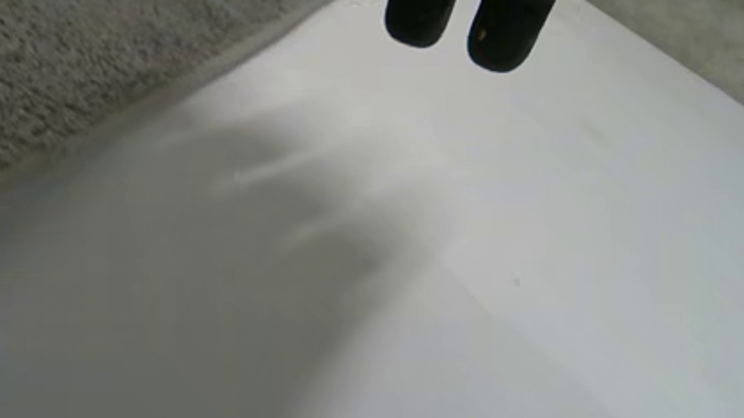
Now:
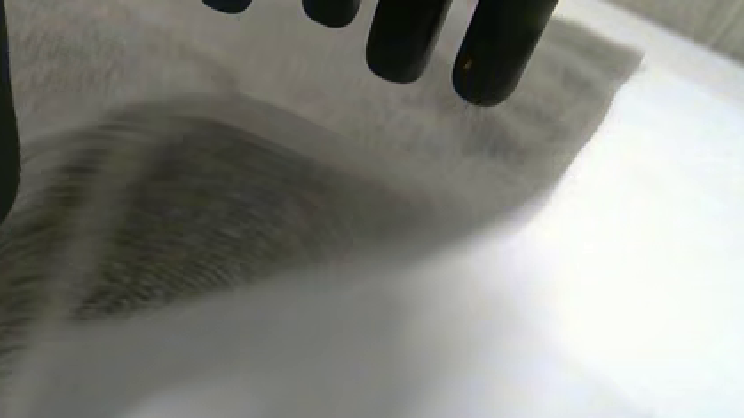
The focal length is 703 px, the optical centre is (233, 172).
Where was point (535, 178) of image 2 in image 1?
[296, 4]
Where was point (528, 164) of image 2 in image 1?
out of view
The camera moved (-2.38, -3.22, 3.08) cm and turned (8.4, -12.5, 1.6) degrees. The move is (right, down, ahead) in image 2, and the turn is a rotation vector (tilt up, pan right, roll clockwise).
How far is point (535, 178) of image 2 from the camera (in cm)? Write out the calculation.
Same point in image 1: (296, 4)
Lens distortion: small
Without the rotation = (296, 4) rotated by (-8.4, 12.5, -1.6) degrees = (449, 102)
Disparity in x = 449 - 535 = -86 px
Pixels from centre = 449 - 233 = 216 px
Depth = (focal length · move right - pixels from centre · move ahead) / disparity = (703 · (-2.38) - 216 · 3.08) / (-86) = (-1673.14 - 665.28) / (-86) = -2338.42 / (-86) = 27.2 cm
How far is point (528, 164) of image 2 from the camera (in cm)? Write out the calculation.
Same point in image 1: out of view, so can't triangulate
Depth by eye ≈ 27.5 cm
